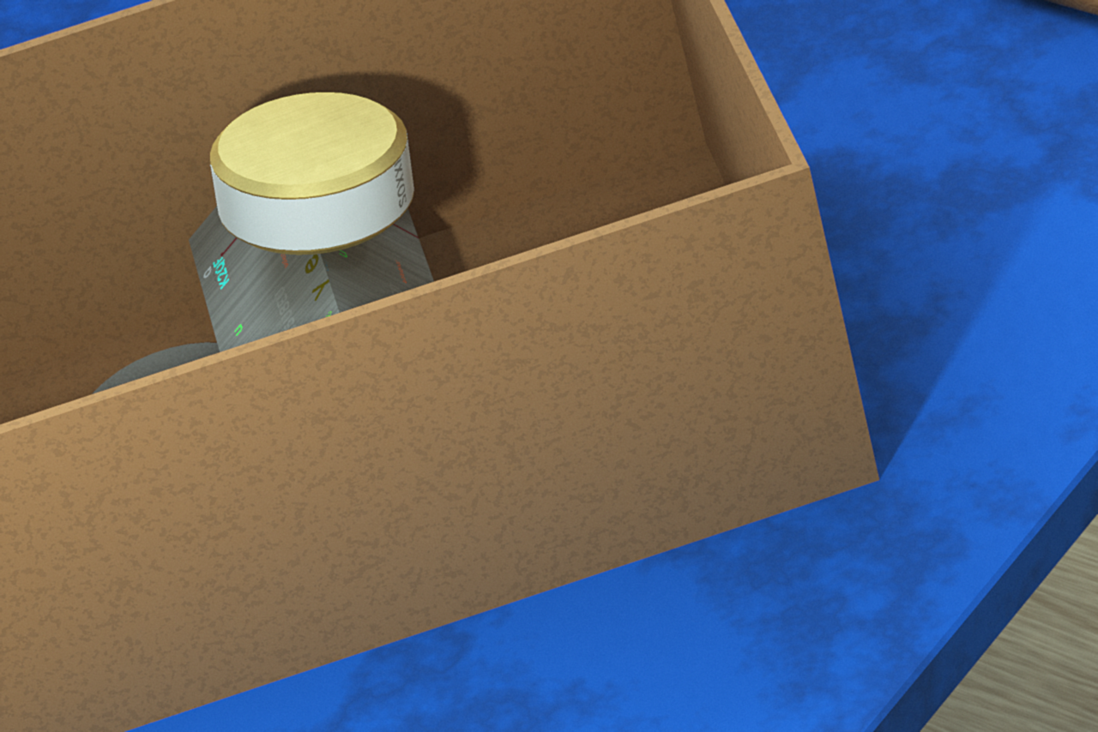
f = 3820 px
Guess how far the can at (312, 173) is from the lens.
approximately 1.61 m
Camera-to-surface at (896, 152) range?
approximately 1.76 m
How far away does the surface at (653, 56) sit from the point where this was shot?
approximately 1.76 m
